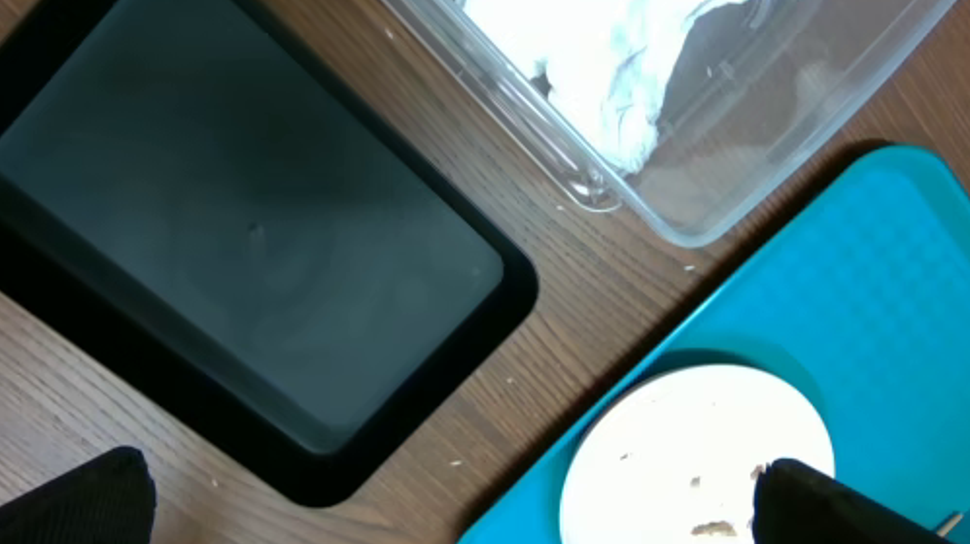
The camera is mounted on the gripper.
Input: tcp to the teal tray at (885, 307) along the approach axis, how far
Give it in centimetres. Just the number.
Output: 29.1
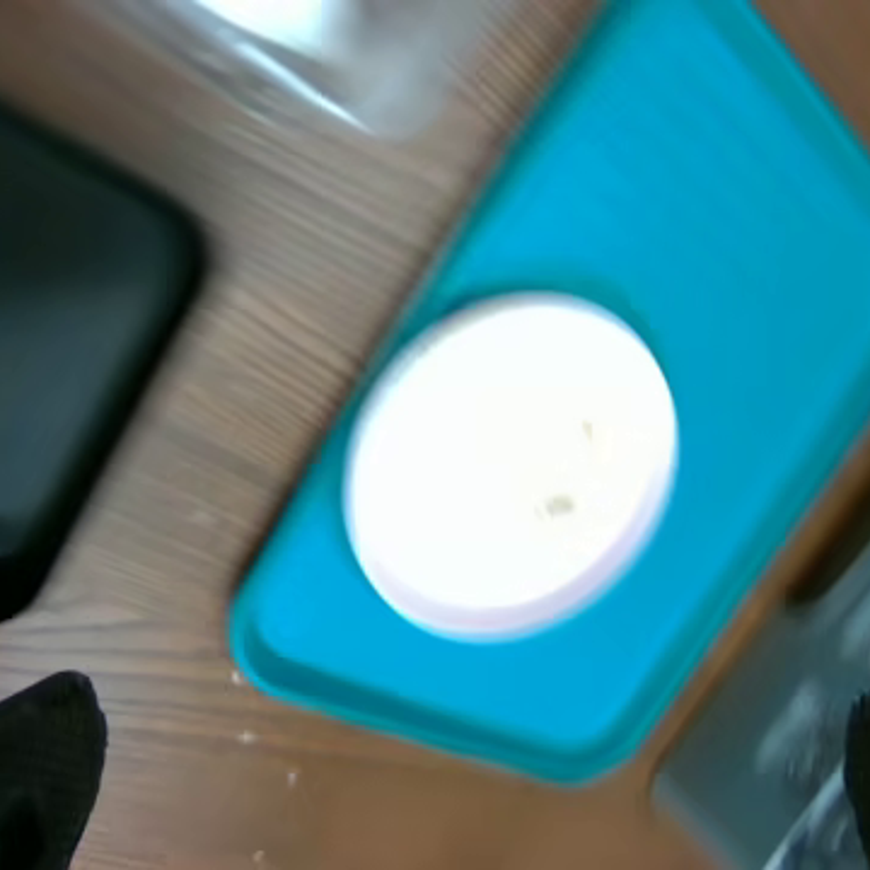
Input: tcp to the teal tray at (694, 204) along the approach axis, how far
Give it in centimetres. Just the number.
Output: 35.7
